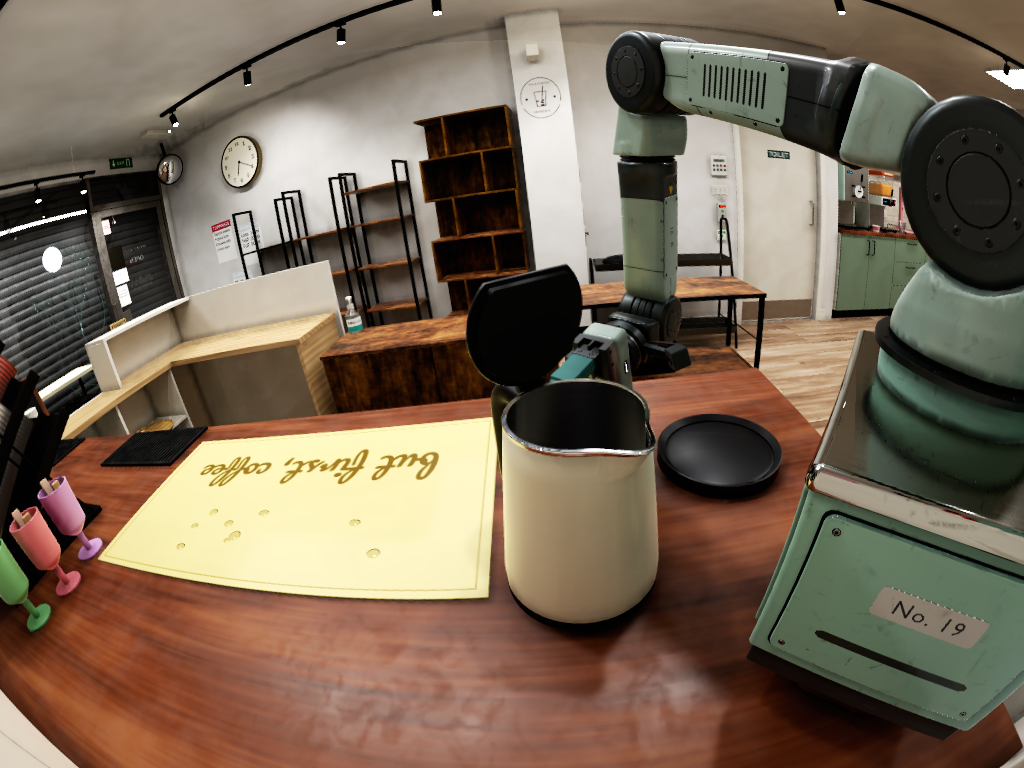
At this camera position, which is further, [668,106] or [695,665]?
[668,106]

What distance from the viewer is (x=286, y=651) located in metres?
0.35

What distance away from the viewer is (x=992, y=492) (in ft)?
0.38

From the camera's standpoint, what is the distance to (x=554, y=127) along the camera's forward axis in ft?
8.85

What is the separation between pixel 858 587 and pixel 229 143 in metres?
4.79

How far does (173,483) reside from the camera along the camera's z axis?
642 millimetres

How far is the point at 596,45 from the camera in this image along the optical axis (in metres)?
2.65

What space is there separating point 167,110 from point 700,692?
14.210 feet

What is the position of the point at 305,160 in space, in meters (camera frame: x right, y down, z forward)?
(-1.818, -1.968, 3.211)

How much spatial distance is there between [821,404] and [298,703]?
2842 mm

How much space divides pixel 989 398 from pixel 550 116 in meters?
3.15

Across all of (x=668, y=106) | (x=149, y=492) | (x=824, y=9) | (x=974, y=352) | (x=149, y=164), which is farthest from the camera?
(x=149, y=164)

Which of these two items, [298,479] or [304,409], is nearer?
[298,479]

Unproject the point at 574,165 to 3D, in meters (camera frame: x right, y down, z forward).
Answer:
(0.440, -1.539, 2.800)

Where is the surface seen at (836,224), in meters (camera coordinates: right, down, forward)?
(3.018, -1.483, 3.098)

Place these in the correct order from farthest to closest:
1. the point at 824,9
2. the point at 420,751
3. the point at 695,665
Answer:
the point at 824,9
the point at 695,665
the point at 420,751

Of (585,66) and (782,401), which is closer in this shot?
(782,401)

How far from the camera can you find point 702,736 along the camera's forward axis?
0.789 feet

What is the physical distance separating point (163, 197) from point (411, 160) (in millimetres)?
3064

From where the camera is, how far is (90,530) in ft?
1.68

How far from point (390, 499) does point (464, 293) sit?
122.71 inches

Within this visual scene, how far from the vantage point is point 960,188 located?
0.13m

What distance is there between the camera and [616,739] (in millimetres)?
256
